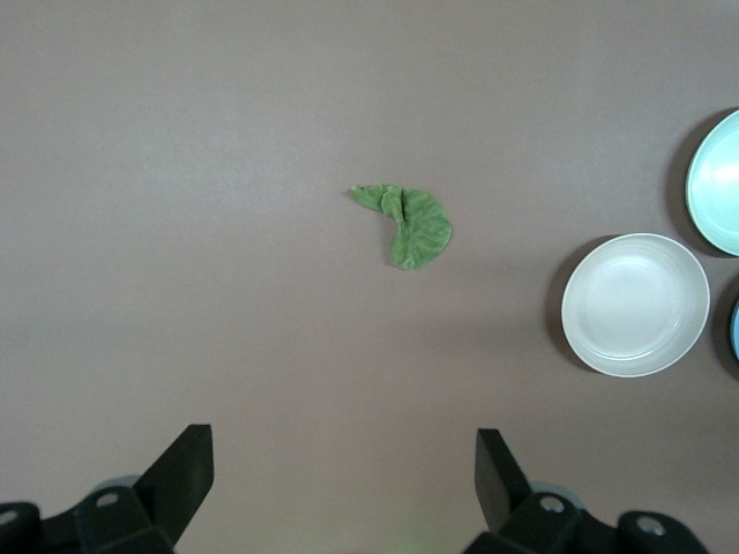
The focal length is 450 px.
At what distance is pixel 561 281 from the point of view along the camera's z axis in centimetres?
61.4

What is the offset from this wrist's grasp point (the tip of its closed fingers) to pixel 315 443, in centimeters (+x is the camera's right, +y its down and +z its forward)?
(-7.4, 17.5, 49.0)

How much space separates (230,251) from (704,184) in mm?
638

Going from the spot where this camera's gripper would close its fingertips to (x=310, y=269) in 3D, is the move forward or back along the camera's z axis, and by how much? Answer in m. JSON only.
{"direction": "forward", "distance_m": 0.449}

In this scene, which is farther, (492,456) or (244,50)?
(244,50)

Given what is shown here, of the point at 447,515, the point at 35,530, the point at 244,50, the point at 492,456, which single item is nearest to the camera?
the point at 35,530

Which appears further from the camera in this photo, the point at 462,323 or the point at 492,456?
the point at 462,323

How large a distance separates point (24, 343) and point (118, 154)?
305 mm

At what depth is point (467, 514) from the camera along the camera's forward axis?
67.1 cm

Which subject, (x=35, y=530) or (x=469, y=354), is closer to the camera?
(x=35, y=530)

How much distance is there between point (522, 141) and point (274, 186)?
332mm

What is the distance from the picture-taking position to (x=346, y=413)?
0.647 meters

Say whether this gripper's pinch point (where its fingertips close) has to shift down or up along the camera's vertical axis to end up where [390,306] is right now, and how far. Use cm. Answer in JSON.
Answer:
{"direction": "up", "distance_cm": 2.8}

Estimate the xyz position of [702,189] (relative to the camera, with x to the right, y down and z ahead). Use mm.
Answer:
(434, -121, 583)

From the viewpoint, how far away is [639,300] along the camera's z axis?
24.01 inches

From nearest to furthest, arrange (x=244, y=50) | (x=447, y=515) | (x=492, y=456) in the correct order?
(x=492, y=456)
(x=244, y=50)
(x=447, y=515)

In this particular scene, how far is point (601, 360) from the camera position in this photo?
2.018ft

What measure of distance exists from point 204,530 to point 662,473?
0.693 m

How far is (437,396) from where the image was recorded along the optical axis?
64.2 centimetres

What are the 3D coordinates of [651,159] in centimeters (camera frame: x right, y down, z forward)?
(36.9, -16.2, 58.7)

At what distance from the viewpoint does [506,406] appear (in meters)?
0.644

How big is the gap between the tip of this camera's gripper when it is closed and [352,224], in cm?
46.1

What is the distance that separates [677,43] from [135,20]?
2.259 feet

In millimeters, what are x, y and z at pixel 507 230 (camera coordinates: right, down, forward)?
(181, -70, 603)

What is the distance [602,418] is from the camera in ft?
2.118

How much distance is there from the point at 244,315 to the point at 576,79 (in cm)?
54.2

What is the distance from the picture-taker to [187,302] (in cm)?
62.1
